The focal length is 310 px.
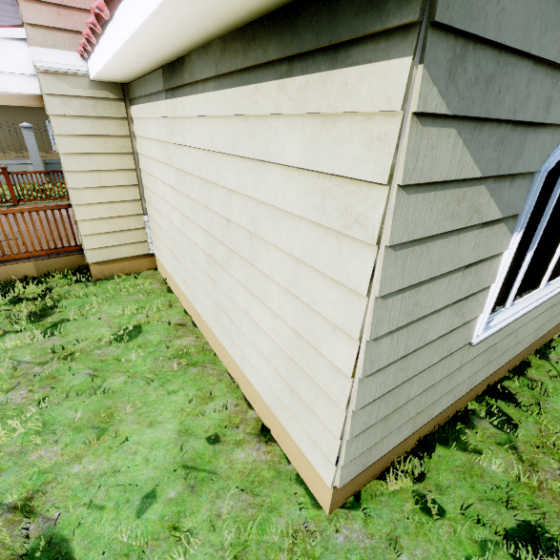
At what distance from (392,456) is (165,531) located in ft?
5.91

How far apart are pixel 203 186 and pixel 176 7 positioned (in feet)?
4.70

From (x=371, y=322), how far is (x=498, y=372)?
2.88 metres

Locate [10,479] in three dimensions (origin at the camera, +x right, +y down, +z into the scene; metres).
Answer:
(-2.13, 1.57, 2.38)

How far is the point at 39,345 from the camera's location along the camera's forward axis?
380cm

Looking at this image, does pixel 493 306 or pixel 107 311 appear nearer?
pixel 493 306

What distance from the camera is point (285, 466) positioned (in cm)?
256

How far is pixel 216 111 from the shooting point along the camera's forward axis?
227cm

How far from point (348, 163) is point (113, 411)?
3.12 metres

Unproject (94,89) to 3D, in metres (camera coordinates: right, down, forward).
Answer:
(-2.67, -2.75, 4.37)

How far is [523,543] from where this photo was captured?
6.89 feet

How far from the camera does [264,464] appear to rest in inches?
101

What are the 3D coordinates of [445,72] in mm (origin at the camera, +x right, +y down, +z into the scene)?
(589, -739, 1093)

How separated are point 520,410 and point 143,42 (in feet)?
15.6

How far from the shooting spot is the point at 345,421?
1.80 metres

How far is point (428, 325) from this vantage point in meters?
1.86

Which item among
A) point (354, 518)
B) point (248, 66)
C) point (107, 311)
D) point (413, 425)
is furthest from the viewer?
point (107, 311)

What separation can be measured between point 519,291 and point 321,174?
2.41m

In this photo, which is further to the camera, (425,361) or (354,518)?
(354,518)

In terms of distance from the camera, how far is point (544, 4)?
125 cm

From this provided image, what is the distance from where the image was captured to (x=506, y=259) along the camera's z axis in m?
2.08

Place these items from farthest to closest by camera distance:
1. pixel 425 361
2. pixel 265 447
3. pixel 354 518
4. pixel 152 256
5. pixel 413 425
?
pixel 152 256 > pixel 265 447 > pixel 413 425 > pixel 354 518 > pixel 425 361

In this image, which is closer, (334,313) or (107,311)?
(334,313)
